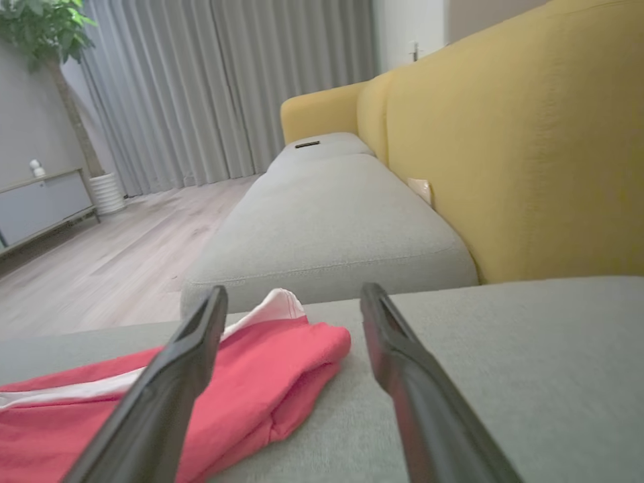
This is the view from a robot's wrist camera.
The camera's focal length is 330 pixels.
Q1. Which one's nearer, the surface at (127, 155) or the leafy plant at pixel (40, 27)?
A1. The nearer one is the leafy plant at pixel (40, 27).

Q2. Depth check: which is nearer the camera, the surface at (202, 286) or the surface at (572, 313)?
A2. Going with the surface at (572, 313).

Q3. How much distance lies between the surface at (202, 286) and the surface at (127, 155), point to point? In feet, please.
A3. My estimate is 12.6 ft.

